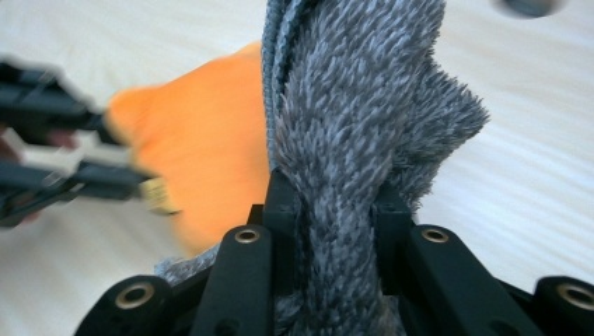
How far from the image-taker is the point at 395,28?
8.0cm

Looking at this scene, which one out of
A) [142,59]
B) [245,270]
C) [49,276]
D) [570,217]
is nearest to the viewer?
[245,270]

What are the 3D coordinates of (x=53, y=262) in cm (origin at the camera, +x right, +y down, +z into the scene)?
(-17.9, 7.0, 22.3)

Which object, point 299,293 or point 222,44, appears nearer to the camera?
point 299,293

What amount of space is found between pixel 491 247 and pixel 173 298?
0.637 ft

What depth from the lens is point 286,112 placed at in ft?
0.288

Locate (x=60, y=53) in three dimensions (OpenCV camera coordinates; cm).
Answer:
(-25.4, -12.3, 32.6)

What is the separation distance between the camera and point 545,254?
0.182m

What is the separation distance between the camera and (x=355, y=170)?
80 mm

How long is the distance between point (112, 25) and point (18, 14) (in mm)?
140

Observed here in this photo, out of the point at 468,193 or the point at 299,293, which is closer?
the point at 299,293

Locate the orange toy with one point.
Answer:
(210,153)

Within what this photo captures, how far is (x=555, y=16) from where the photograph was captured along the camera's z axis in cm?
25.9

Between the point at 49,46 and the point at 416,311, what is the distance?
0.435 meters

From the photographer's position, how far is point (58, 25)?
1.146ft

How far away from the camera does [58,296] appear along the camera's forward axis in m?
0.211

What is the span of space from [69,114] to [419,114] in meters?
0.191

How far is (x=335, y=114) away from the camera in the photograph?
0.266 feet
